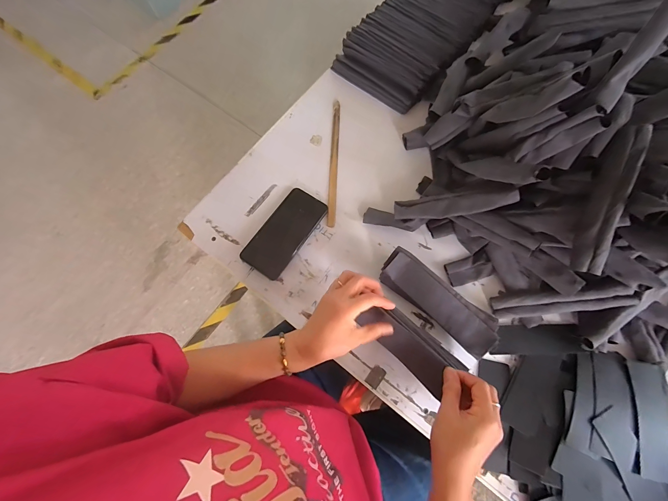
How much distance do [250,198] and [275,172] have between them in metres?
0.070

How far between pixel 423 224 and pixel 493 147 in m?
0.160

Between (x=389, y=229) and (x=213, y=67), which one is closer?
(x=389, y=229)

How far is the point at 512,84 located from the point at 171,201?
1435 millimetres

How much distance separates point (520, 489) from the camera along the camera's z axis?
1.354 feet

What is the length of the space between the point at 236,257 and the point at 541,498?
0.575 m

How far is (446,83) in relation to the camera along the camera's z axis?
0.525 m

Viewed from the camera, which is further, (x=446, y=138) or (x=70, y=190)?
(x=70, y=190)

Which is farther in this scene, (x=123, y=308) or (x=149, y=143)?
(x=149, y=143)

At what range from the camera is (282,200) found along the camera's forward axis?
0.536 metres

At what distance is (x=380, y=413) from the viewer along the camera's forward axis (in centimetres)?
72.5

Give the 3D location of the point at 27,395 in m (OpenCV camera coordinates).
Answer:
(-0.187, 0.088, 0.177)

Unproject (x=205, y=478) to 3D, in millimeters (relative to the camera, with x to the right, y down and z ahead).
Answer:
(-88, 158, 201)

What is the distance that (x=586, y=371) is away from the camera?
0.431 meters

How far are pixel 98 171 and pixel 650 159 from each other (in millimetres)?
2038

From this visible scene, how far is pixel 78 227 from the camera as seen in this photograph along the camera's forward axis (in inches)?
57.38

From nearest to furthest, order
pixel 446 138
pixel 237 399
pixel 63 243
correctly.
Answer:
pixel 237 399, pixel 446 138, pixel 63 243

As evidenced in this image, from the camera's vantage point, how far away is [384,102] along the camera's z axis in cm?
59.5

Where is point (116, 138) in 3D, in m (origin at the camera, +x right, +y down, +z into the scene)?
(-1.203, -0.620, 1.613)

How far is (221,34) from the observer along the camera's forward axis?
5.586 ft

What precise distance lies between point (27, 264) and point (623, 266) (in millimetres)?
2109

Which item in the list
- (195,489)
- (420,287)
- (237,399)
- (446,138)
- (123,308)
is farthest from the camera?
(123,308)

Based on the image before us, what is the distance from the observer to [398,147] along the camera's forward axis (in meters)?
0.571
